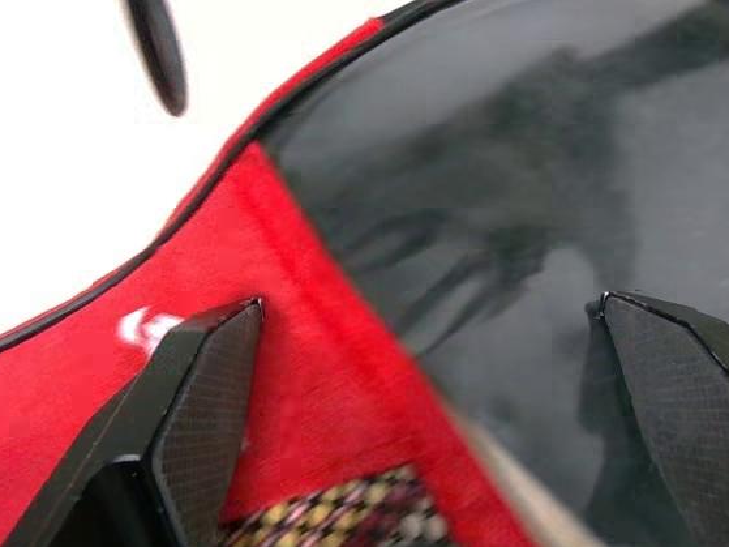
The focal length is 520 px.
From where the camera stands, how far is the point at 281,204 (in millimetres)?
116

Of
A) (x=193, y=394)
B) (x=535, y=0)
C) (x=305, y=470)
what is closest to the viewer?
(x=193, y=394)

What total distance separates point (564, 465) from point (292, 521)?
0.050 metres

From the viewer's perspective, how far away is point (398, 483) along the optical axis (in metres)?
0.095

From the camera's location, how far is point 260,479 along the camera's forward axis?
3.77 inches

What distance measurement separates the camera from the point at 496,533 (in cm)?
8.5

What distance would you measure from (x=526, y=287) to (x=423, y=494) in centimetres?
4.5

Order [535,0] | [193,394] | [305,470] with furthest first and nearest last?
1. [535,0]
2. [305,470]
3. [193,394]

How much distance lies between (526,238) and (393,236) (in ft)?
0.094

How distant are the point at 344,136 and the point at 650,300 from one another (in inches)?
2.83

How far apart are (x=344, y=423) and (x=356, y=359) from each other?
1.2cm

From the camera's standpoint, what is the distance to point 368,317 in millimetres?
101

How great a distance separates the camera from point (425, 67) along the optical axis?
0.417 ft

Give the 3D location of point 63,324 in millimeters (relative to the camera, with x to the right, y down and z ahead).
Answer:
(-66, 11, 114)

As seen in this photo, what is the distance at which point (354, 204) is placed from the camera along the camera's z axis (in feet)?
0.371

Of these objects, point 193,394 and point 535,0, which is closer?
point 193,394

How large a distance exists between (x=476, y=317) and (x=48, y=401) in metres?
0.086

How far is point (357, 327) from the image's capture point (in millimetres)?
100

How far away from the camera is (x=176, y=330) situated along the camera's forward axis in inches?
3.14

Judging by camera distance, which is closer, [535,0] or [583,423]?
[583,423]

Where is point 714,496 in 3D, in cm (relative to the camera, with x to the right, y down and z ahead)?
(4.8, 3.1, 6.9)

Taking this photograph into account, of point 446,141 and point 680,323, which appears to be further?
point 446,141

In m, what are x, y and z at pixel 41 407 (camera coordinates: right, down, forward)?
(-0.063, 0.026, 0.101)
